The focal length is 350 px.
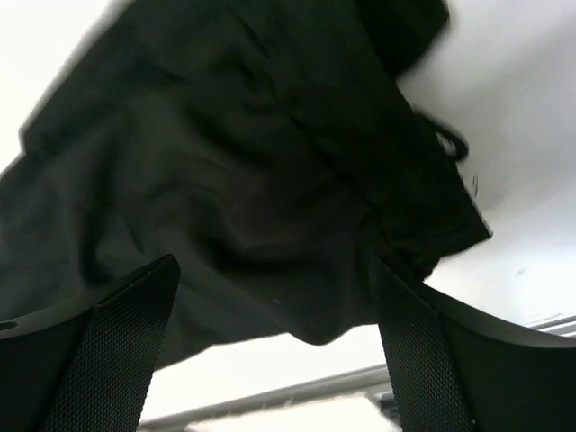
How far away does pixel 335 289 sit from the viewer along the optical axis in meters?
0.203

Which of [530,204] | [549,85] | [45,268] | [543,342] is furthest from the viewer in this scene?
[45,268]

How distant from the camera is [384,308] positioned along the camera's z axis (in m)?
0.128

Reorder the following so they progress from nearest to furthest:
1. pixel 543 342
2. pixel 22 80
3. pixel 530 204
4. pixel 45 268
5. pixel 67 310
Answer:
pixel 543 342
pixel 67 310
pixel 530 204
pixel 22 80
pixel 45 268

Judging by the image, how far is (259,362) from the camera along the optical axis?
0.382 metres

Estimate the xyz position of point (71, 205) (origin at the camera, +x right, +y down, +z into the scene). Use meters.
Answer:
(-0.158, -0.012, 0.254)

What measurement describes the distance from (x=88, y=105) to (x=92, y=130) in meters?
0.016

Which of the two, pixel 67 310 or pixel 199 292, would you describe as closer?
pixel 67 310

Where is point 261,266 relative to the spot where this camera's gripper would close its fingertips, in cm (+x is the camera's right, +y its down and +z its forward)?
(-1.0, 1.1, 6.3)

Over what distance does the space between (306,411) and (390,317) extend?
0.357 metres

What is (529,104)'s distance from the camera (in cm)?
15.3

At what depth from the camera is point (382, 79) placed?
132 mm

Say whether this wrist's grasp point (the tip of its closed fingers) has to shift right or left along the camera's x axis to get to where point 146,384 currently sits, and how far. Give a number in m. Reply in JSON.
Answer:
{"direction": "left", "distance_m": 0.041}

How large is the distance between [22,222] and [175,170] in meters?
0.183

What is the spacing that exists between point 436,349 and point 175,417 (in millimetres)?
655

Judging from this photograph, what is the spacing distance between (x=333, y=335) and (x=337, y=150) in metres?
0.119

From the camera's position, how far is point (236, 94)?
15.9 cm

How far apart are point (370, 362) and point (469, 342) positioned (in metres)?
0.274

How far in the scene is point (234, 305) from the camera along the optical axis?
274 millimetres

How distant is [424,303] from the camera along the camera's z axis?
0.303 ft

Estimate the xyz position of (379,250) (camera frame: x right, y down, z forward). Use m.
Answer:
(0.048, 0.015, 0.186)

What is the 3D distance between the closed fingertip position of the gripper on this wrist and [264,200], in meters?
0.041

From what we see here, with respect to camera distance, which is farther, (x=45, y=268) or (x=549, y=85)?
(x=45, y=268)

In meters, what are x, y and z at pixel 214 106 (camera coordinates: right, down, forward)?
(-0.034, -0.053, 0.163)

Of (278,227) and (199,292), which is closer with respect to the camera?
(278,227)

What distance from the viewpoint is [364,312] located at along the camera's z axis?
20.5 centimetres

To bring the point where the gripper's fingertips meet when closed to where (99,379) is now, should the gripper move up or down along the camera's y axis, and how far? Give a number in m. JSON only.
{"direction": "down", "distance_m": 0.023}
